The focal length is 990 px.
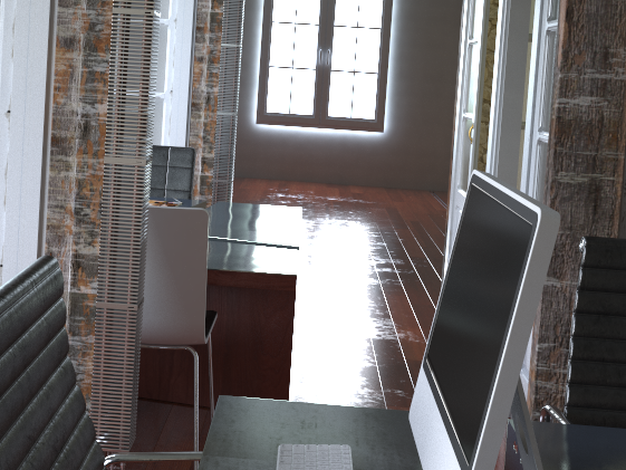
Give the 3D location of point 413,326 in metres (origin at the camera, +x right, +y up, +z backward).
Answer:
(0.55, -0.50, -5.57)

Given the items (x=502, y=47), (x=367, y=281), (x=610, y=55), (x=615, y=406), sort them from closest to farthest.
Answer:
(x=615, y=406) → (x=610, y=55) → (x=502, y=47) → (x=367, y=281)

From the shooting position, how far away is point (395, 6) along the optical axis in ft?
39.5

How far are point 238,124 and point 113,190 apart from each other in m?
9.73

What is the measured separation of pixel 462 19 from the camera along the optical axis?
20.2 feet

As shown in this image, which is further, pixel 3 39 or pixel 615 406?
pixel 3 39

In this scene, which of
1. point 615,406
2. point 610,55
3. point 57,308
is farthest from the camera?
point 610,55

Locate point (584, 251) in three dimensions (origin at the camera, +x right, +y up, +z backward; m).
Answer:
(0.61, -0.03, -2.29)

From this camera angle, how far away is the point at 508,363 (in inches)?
45.2

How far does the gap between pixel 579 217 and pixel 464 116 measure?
3283 mm

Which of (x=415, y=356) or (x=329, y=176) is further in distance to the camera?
(x=329, y=176)

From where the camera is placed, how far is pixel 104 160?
2.61 metres

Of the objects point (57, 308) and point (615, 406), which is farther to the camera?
point (615, 406)

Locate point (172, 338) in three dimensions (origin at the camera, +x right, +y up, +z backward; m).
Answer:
(-0.45, -0.33, -3.20)

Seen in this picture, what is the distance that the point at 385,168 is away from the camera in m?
12.4

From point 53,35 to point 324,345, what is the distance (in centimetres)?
278

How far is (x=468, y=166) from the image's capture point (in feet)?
18.6

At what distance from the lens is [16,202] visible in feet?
8.76

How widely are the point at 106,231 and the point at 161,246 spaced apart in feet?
1.34

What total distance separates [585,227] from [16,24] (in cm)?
159

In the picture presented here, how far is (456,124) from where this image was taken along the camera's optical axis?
599 centimetres

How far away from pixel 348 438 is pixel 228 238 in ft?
7.74

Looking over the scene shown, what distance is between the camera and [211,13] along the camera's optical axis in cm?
563
